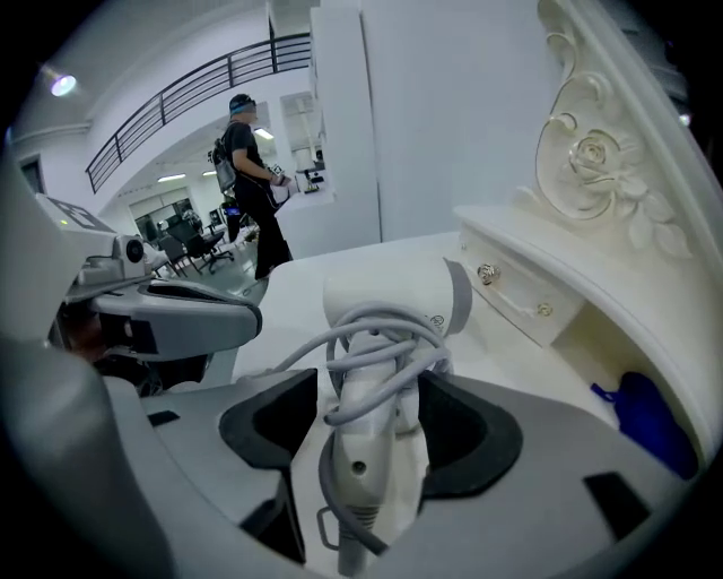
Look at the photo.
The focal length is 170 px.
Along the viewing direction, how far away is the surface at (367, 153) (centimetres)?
74.7 cm
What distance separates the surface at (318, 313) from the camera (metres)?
0.212 m
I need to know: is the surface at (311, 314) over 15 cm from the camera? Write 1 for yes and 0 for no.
1
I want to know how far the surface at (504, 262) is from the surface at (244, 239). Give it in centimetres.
390.6 cm
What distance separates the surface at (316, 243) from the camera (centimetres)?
101.5 cm
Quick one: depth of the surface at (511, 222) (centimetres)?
15.6 cm
